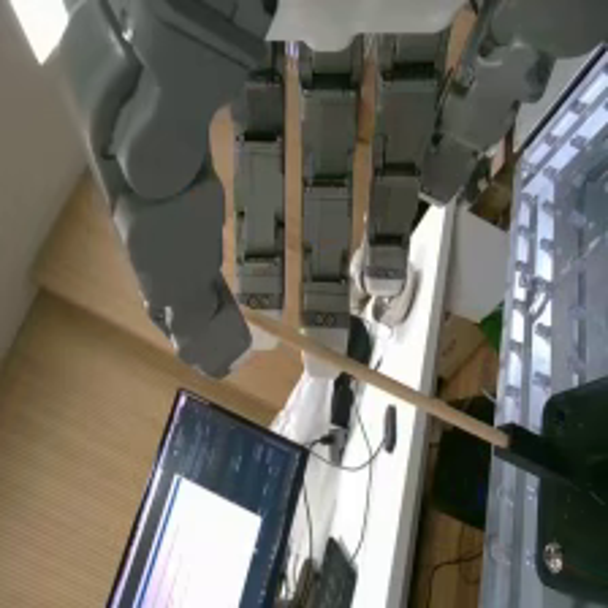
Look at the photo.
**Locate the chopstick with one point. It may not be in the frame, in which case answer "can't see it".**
(x=405, y=392)

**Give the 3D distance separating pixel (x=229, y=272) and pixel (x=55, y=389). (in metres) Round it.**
1.2 meters

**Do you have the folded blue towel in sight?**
No

